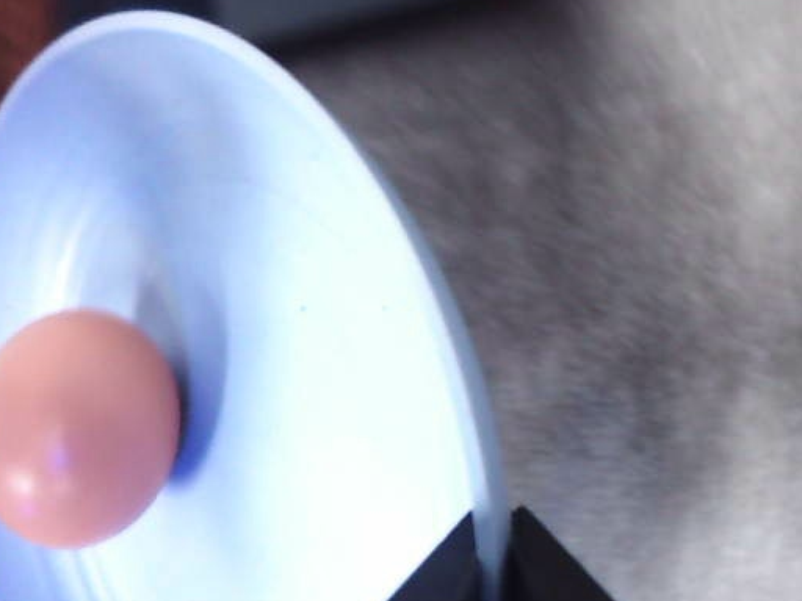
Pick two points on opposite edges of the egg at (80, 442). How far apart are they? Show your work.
Actual size: about 5.4 cm
Edges: (80, 310), (80, 545)
Size in pixels = 545 - 310 = 235 px
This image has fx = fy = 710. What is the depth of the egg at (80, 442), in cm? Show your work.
Depth = focal length * actual size / size in pixels = 710 * 5.4 / 235 = 16.3 cm
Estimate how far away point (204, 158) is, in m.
0.152
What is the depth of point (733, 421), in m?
0.146
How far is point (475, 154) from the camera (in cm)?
17.8
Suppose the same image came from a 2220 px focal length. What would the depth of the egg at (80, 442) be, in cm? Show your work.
Depth = focal length * actual size / size in pixels = 2220 * 5.4 / 235 = 51.0 cm
